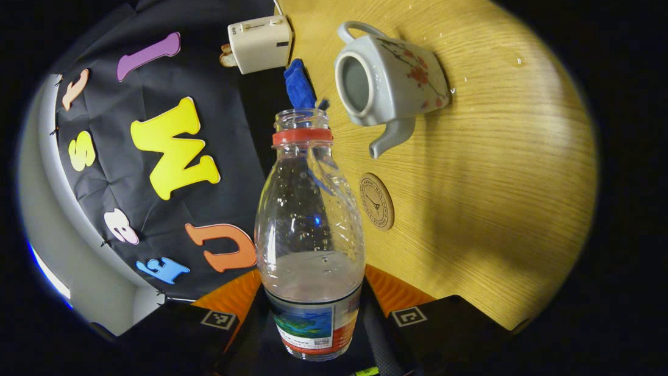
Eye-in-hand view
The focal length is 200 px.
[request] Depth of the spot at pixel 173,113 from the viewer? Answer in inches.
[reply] 16.5in
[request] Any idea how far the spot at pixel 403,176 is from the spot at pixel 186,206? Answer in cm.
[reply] 70.0cm
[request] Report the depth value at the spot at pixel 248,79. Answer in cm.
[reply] 46.9cm
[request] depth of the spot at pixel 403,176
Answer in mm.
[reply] 234mm
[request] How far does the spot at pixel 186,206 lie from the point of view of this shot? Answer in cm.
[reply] 54.8cm
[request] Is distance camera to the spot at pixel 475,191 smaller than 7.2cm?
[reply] no
